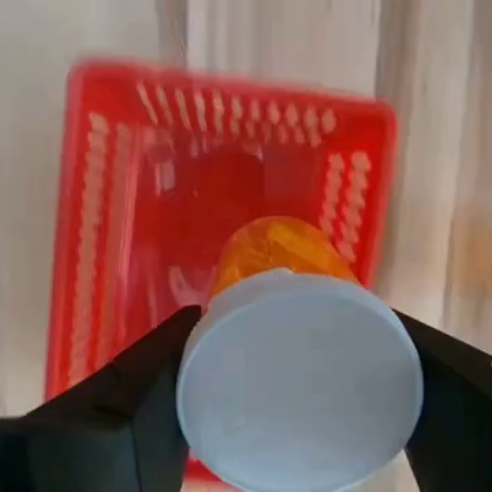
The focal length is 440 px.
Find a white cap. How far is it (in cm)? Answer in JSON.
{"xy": [301, 380], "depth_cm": 7.7}
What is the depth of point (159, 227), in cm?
20.9
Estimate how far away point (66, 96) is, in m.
0.199
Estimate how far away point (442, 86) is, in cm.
20.8
